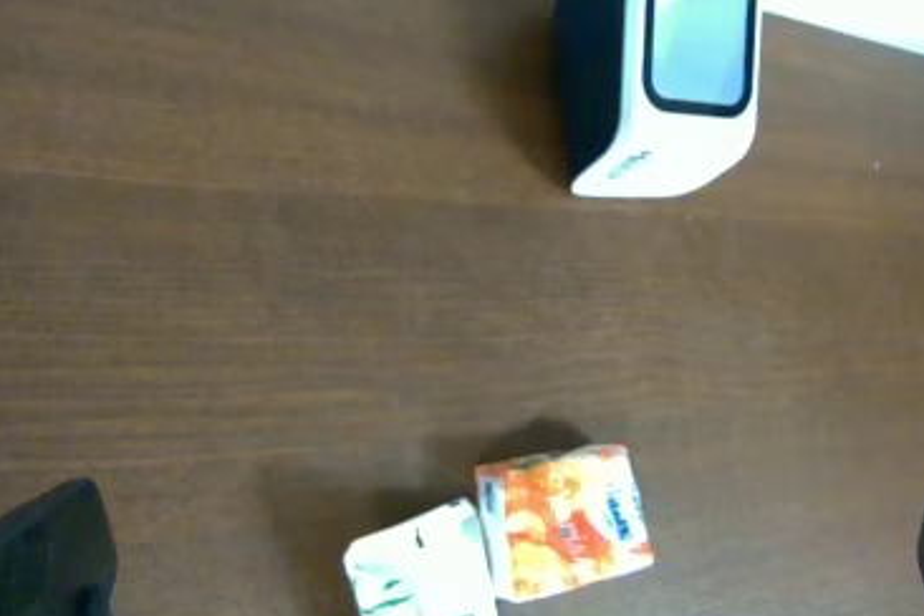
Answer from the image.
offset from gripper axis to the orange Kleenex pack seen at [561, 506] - right: 1.7cm, down: 18.3cm
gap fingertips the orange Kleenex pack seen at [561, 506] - 26.2cm
